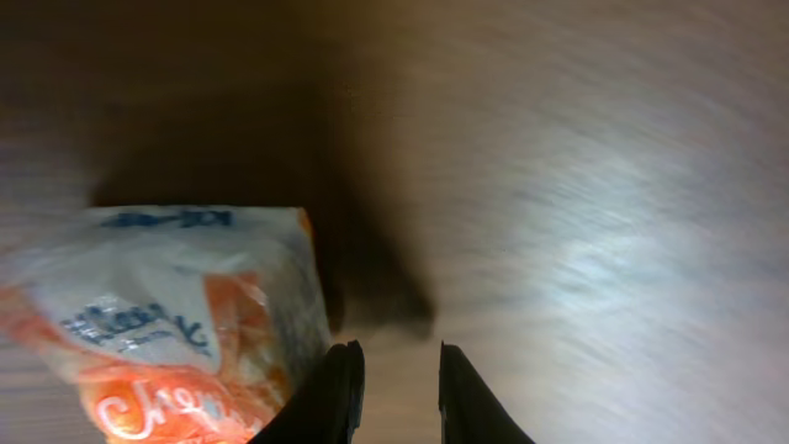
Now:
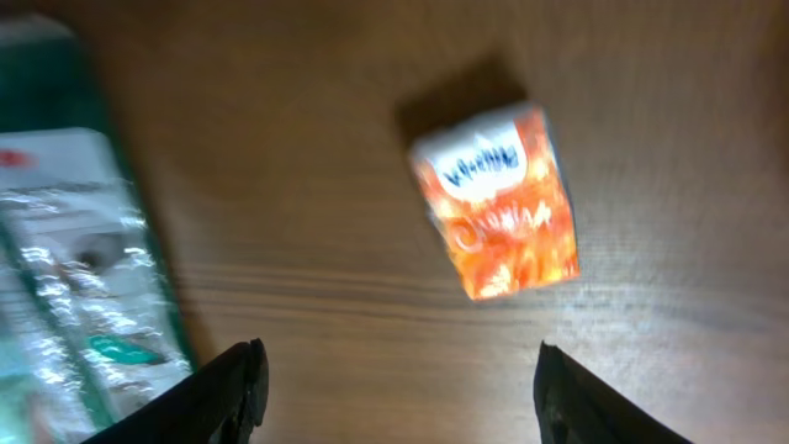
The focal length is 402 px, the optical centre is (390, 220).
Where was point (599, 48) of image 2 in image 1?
out of view
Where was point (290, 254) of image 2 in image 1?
out of view
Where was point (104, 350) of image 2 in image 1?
out of view
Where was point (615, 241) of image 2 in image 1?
[671, 130]
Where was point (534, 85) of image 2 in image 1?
out of view
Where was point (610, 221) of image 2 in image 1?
[656, 78]
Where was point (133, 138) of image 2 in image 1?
out of view
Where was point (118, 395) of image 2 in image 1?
out of view
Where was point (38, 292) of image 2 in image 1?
out of view
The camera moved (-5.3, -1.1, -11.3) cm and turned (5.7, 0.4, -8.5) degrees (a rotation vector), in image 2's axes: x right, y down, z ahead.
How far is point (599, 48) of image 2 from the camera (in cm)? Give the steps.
Same point in image 1: out of view, so can't triangulate
Estimated depth: about 15.8 cm
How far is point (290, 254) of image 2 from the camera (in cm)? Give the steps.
Same point in image 1: out of view, so can't triangulate
Estimated depth: about 21.1 cm
